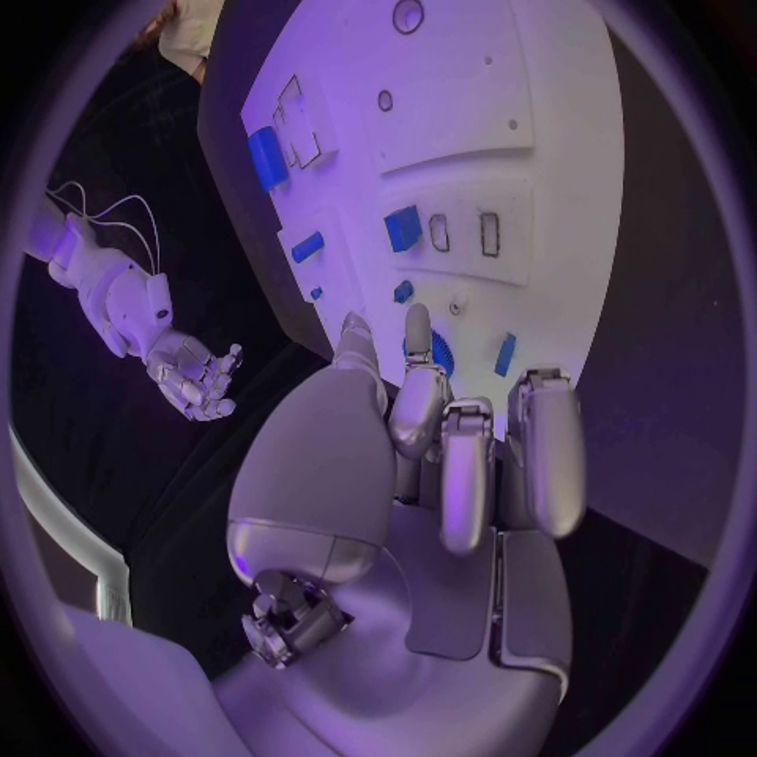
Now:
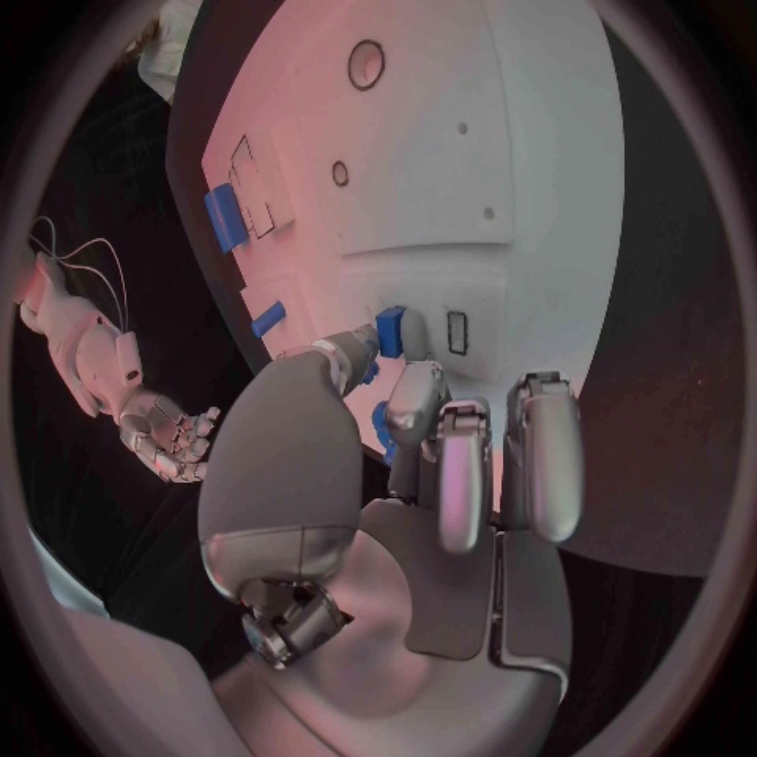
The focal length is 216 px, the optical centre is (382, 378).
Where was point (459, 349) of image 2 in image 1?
[492, 251]
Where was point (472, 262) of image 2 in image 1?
[501, 168]
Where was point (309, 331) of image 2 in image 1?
[346, 258]
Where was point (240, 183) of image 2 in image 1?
[285, 121]
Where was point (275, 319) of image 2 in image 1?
[312, 248]
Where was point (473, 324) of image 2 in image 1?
[504, 224]
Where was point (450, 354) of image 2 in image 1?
[483, 257]
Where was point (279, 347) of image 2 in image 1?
[315, 279]
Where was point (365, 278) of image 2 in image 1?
[404, 192]
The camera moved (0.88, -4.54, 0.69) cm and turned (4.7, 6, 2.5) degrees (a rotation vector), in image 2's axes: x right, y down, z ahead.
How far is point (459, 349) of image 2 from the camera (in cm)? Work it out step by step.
Same point in image 1: (492, 251)
Lens distortion: too large to triangulate
Depth by eye ≈ 13.0 cm
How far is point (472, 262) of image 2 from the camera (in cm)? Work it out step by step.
Same point in image 1: (501, 168)
Lens distortion: too large to triangulate
Depth by eye ≈ 10.0 cm
